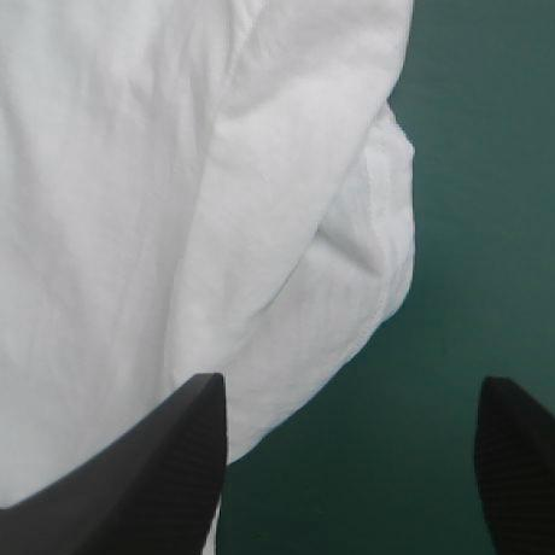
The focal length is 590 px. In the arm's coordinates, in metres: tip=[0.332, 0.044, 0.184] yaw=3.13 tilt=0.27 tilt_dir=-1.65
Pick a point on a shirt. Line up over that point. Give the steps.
Shirt: at (107, 180)
Spot straight below the gripper: (345, 336)
Error right in the picture ≈ -0.086 m
Error up in the picture ≈ 0.050 m
Picture right, in the arm's axes = (cos(yaw), sin(yaw)) = (cos(3.13), sin(3.13)) = (-1.000, 0.012)
Picture up, in the arm's axes = (-sin(yaw), cos(yaw)) = (-0.012, -1.000)
Move = error right × picture right + error up × picture up = -0.086 × (-1.000, 0.012) + 0.050 × (-0.012, -1.000) = (0.085, -0.051) m
Target = tip + move = (0.332, 0.044) + (0.085, -0.051) = (0.417, -0.007) m
Length of the move = √(0.085² + (-0.051)²) = 0.099 m
Lined up already (within 0.02 m)? 0.099 ≥ 0.02, so no
